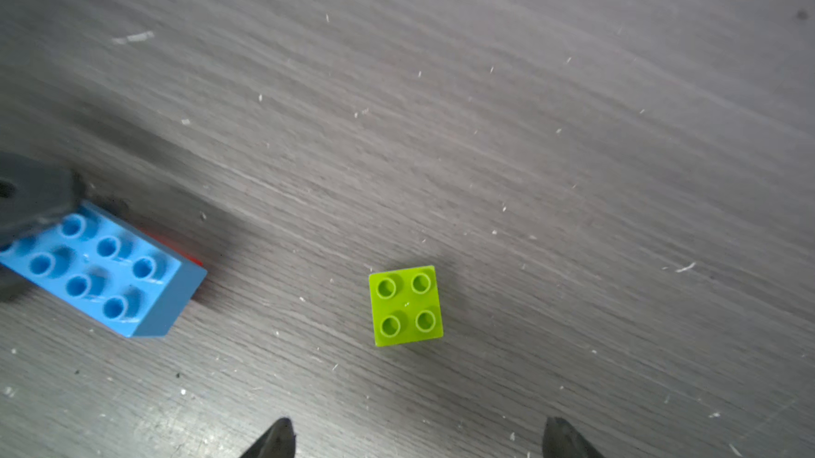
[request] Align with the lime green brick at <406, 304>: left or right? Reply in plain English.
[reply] In the photo, the lime green brick at <406, 304> is found to the left of the gripper.
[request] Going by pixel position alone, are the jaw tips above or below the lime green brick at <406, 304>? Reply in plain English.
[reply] The jaw tips appear below the lime green brick at <406, 304> in the 2D image.
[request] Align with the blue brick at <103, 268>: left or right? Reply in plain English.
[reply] In the photo, the blue brick at <103, 268> is found to the left of the gripper.
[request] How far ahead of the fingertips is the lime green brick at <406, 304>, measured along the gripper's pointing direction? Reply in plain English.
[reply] The approach-axis offset between the TCP and the lime green brick at <406, 304> is 0.052 m.
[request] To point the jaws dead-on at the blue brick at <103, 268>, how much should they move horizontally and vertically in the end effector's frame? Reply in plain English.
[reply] To center the blue brick at <103, 268> on the tool axis, the gripper moves 0.134 m to the left and 0.027 m up.
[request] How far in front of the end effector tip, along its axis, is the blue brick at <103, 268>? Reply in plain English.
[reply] Depth-wise, along the approach, the blue brick at <103, 268> lies in front of the fingers by 0.046 m.
